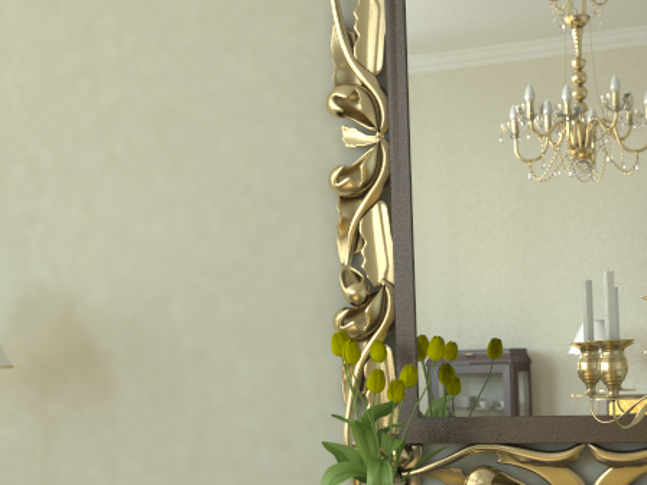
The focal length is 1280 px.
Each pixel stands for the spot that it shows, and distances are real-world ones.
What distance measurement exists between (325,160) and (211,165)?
30 centimetres

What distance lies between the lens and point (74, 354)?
3200 millimetres

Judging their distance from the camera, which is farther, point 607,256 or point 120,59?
point 120,59

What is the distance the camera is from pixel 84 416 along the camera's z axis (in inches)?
125

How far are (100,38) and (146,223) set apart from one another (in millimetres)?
490

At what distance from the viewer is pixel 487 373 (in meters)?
2.75

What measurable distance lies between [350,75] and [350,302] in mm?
522

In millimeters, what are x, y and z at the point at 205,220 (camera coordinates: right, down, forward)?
(-284, -53, 3088)

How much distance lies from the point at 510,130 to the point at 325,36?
52 centimetres

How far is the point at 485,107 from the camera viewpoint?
280 cm

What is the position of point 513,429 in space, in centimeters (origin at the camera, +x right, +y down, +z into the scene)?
(40, 40, 271)

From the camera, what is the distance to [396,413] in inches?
111

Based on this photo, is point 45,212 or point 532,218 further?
point 45,212

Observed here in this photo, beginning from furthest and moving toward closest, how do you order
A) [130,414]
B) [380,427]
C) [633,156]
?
[130,414] > [380,427] > [633,156]

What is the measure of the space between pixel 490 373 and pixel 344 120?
679mm

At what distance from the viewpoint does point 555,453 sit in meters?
2.69

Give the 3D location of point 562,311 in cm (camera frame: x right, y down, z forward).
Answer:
(50, 14, 270)

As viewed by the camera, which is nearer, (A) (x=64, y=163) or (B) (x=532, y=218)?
(B) (x=532, y=218)

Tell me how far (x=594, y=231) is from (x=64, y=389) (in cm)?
138

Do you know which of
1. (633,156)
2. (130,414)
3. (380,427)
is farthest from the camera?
(130,414)

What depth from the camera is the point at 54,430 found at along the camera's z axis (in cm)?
321

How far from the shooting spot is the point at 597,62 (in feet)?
8.91

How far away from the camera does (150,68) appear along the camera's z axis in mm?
3177
